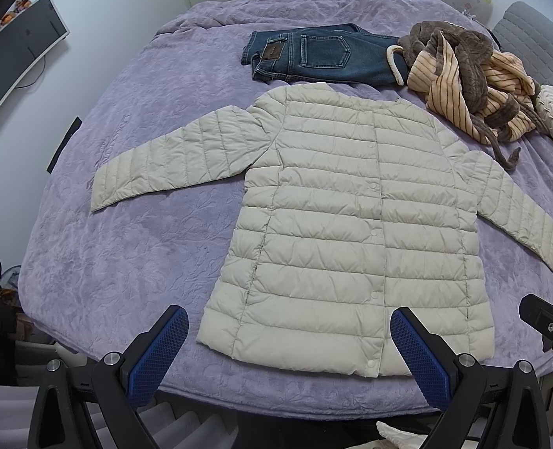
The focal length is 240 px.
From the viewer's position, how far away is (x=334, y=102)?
1.444 ft

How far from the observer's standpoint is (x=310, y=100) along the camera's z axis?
0.445m

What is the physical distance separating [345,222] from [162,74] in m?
0.750

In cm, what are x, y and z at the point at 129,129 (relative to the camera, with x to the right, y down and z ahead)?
(-38.8, -25.4, 51.8)

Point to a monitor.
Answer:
[15,53]

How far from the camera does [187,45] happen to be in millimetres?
705

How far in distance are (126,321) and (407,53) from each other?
0.873 meters

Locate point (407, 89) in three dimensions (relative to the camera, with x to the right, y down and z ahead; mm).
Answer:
(344, -372, 509)

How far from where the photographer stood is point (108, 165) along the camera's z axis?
46.2 centimetres

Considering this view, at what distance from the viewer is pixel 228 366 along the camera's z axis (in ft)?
0.910

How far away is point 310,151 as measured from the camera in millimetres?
398

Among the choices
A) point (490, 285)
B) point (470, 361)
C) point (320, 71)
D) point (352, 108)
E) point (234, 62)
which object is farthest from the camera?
point (234, 62)

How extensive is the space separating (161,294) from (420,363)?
1.203 ft

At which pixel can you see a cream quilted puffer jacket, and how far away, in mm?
(348,221), 334 mm

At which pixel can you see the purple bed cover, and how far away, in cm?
(129, 245), 38.8 cm

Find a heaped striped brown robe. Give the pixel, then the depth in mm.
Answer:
(470, 88), 356 mm

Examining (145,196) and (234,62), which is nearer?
(145,196)

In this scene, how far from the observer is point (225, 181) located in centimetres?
42.1

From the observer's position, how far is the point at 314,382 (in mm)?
258

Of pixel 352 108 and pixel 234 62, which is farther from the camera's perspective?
pixel 234 62

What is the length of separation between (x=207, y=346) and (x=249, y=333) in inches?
2.82
